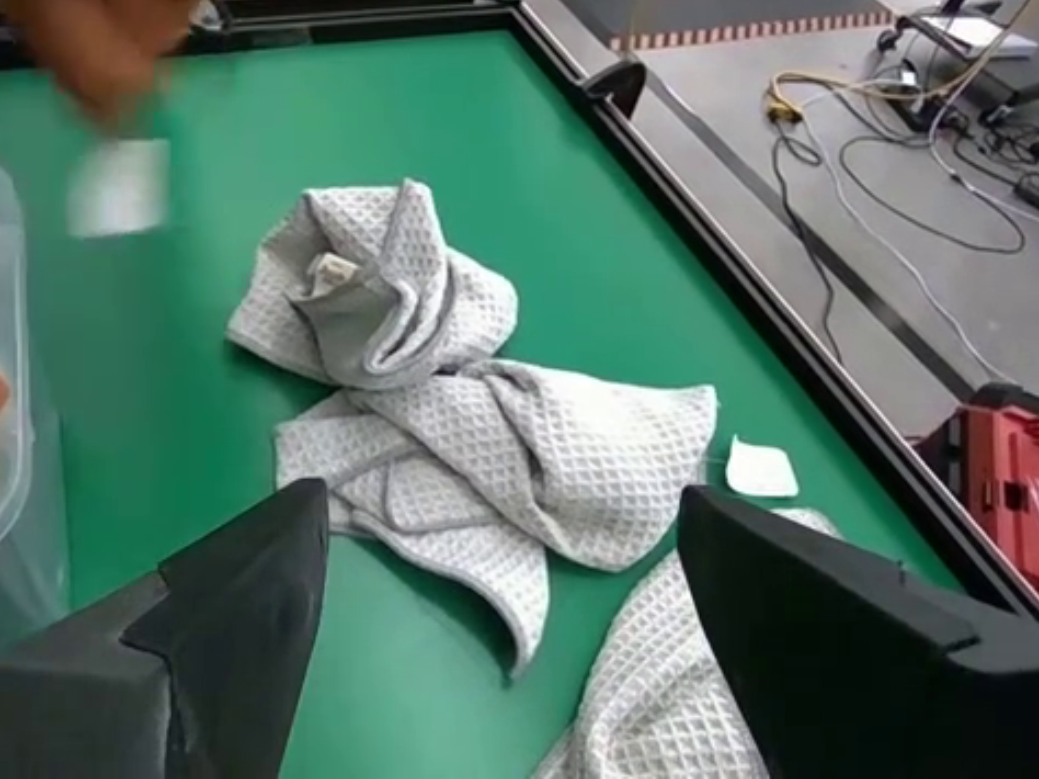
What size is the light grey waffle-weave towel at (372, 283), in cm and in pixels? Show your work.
True span ≈ 15.3 cm
Edges: (264, 240), (507, 337)
Apparent span = √((507 − 264)² + (337 − 240)²) = 262 px
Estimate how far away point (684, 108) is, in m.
2.393
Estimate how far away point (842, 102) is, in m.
2.577
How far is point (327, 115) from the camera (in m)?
0.597
